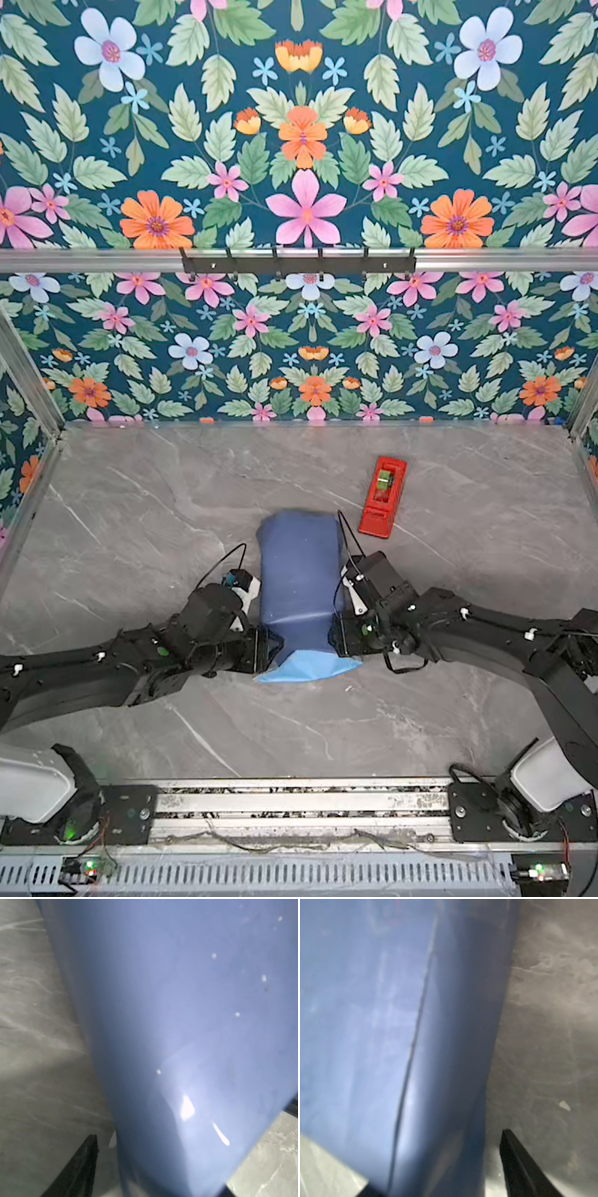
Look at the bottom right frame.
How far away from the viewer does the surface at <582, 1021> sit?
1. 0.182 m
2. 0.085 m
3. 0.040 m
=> 2
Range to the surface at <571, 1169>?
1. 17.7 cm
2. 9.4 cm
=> 2
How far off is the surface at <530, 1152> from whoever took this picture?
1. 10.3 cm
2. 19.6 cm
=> 1
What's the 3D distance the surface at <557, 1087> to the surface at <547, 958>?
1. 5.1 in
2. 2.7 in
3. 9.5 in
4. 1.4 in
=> 2
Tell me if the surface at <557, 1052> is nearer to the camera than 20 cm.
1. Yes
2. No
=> 1
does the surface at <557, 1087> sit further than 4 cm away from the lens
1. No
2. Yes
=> 2
